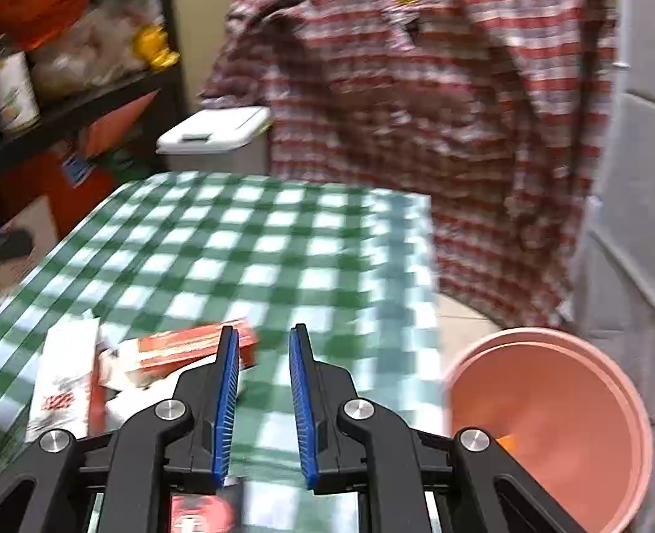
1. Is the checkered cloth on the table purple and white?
No, the checkered cloth on the table is green and white.
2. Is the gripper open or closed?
The gripper is open, as there is a visible gap between its two fingers.
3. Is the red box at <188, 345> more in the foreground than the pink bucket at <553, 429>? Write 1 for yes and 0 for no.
1
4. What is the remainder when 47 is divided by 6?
The remainder when 47 is divided by 6 is 5.
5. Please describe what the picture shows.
The picture shows a black gripper with blue-edged fingers in front of a table with a checkered covering and several small packages, with a round pinkish container to the right and red plaid fabric hanging behind.
